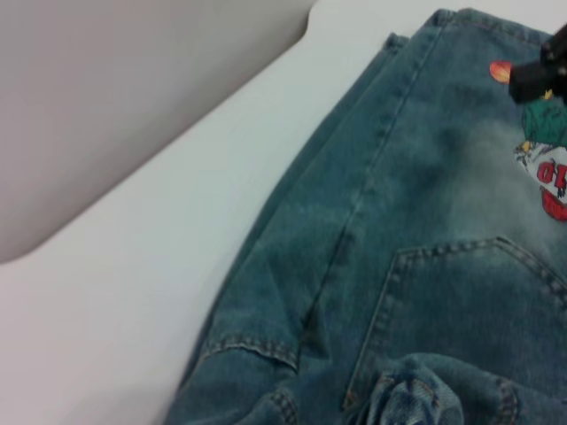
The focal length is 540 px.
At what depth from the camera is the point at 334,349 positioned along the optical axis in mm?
307

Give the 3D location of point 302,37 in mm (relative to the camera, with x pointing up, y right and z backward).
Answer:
(174, 25, -532)

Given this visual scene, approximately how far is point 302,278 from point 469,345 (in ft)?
0.336

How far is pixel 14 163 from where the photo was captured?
1.105 ft

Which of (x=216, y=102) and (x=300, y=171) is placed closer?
(x=300, y=171)

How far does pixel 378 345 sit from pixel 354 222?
86 millimetres

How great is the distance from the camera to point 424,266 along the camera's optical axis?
33.6 centimetres

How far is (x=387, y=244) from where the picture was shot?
1.146ft

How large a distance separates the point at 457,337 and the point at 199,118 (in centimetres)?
27.9

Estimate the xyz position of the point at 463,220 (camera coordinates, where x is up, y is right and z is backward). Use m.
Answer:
(-0.004, 0.123, -0.358)

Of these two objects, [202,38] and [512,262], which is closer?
[512,262]

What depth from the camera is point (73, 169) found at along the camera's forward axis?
381 millimetres

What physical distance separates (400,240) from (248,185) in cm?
11.5

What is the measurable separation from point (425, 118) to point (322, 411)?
24.0 cm

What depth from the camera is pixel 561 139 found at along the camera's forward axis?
41.1 cm

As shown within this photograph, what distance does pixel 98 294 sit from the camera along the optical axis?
0.342 metres

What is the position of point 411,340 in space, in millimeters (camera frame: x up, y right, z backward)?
(-72, 77, -309)

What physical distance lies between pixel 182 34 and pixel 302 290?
20.4cm

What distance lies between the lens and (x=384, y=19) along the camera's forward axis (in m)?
0.504

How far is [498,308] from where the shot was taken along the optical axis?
0.319 metres
